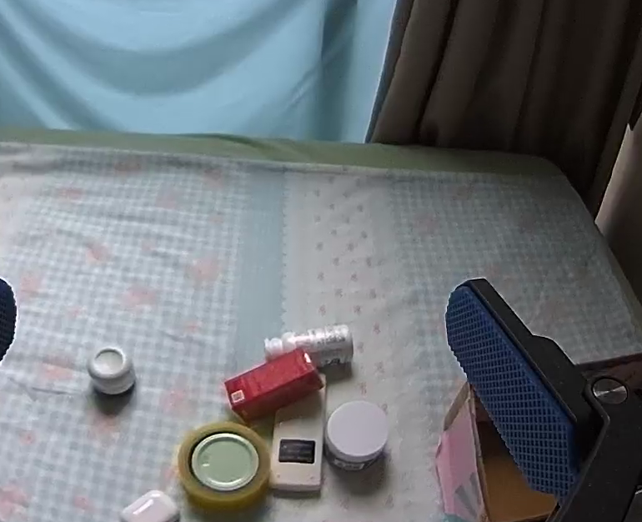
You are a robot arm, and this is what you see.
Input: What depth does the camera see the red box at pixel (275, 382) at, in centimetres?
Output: It's about 57.0 centimetres away.
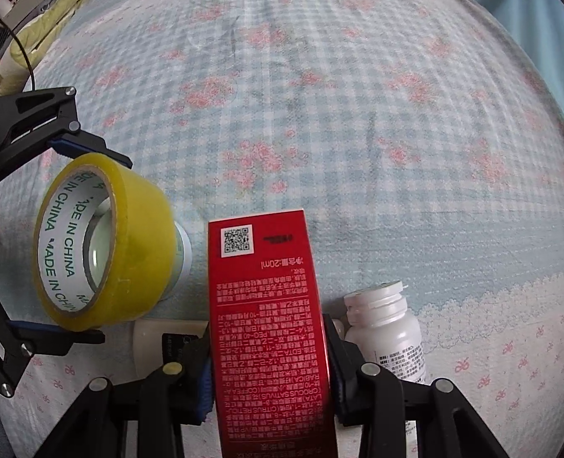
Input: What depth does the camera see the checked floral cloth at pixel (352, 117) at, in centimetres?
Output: It's about 18.8 centimetres away.
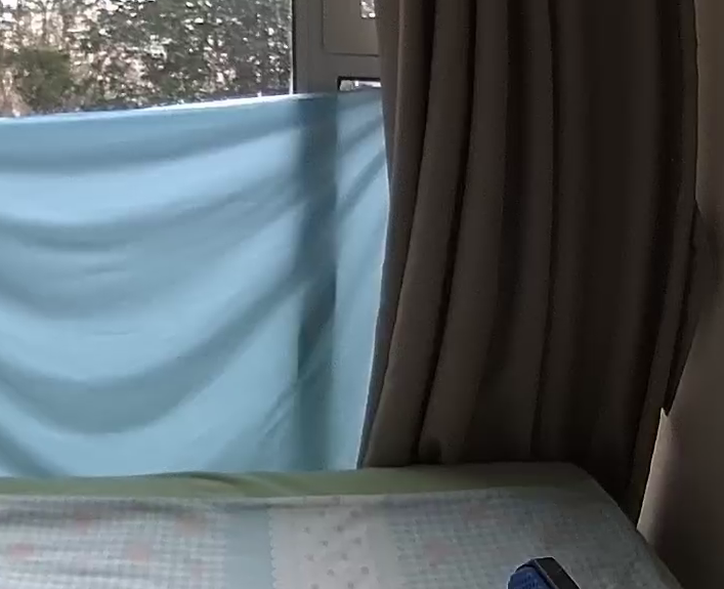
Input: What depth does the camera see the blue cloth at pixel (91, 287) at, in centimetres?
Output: It's about 110.3 centimetres away.
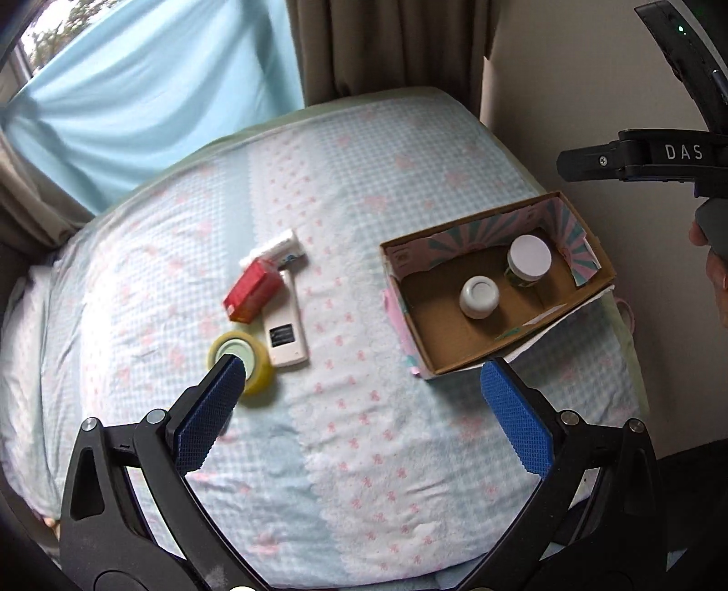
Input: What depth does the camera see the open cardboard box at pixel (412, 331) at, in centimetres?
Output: It's about 30.2 centimetres away.
